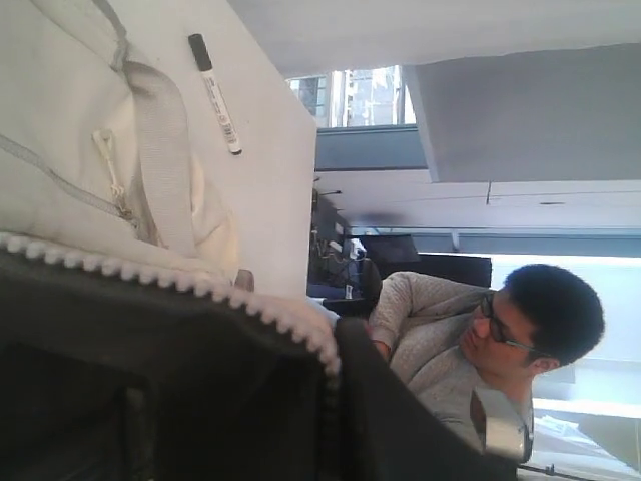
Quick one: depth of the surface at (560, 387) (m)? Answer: The depth is 3.183 m.
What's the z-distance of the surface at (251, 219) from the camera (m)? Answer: I'd say 0.641 m.
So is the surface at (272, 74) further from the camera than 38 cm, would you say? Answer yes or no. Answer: Yes.
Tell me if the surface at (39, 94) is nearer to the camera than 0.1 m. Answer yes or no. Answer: No.
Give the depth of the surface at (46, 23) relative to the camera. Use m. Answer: 0.313 m, roughly.
